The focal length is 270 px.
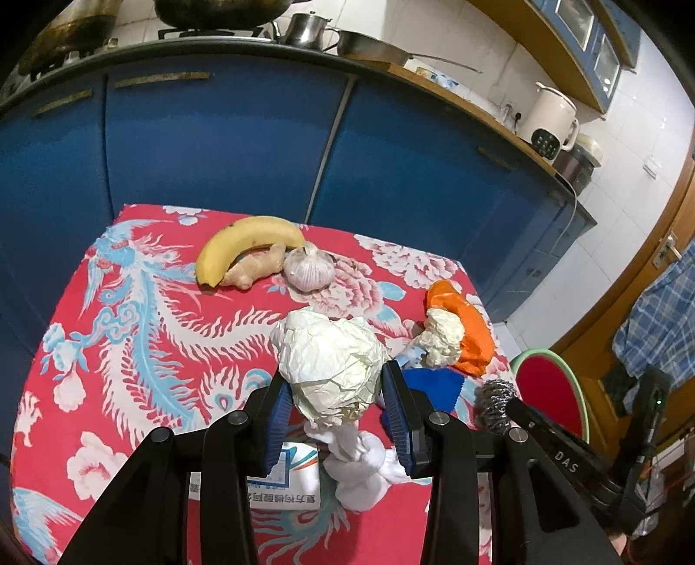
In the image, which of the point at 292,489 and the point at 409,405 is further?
the point at 292,489

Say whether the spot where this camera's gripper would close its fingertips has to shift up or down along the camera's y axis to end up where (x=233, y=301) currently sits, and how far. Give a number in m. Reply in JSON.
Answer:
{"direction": "up", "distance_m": 0.030}

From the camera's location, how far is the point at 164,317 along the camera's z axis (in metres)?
0.212

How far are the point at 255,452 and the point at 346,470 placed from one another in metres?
0.108

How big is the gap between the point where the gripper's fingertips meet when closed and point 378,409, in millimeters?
114

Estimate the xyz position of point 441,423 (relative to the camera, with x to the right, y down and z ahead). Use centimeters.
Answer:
(3.1, 3.9, 7.3)

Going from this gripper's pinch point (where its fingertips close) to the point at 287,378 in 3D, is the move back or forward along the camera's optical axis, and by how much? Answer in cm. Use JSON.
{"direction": "back", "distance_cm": 2.8}

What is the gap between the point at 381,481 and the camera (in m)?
0.146

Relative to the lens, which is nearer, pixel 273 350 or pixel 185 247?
pixel 273 350

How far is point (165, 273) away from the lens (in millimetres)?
244

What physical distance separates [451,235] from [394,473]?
0.614 meters

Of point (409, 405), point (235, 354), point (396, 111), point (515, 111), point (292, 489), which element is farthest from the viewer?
point (515, 111)

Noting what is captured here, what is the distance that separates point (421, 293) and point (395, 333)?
0.309 ft

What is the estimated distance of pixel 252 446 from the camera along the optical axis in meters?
0.068

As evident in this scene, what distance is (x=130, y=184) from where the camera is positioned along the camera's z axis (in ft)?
1.022

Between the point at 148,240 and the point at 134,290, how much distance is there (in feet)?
0.276

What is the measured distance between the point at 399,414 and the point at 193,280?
250 millimetres

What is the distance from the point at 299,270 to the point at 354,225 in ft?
0.986

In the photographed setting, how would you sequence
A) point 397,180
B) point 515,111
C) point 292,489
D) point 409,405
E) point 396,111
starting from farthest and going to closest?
point 515,111 > point 397,180 > point 396,111 > point 292,489 > point 409,405

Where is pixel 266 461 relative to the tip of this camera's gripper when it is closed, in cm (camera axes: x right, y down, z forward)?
(-2.2, 1.3, -6.5)

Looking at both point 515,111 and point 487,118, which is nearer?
point 487,118

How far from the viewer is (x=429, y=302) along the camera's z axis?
32.3 cm

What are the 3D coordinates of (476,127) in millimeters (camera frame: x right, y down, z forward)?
(268, -338, 406)

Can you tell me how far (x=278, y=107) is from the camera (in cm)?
31.6

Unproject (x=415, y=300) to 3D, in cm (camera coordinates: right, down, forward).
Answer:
(9.4, 0.5, 33.6)

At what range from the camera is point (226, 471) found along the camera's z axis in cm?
5.3

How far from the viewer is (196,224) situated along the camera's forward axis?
1.023ft
